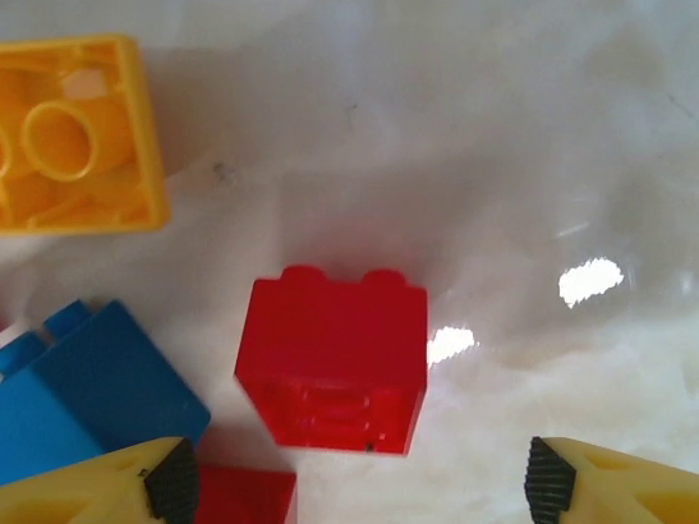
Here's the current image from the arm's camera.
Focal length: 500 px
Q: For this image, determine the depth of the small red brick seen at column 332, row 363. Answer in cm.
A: 8.3cm.
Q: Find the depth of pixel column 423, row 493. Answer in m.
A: 0.131m.
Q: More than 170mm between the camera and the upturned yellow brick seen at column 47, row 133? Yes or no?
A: No.
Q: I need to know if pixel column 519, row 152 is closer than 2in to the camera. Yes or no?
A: No.
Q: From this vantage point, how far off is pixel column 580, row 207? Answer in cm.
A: 10.2cm.
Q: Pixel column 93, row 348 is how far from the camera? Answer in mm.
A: 108mm.
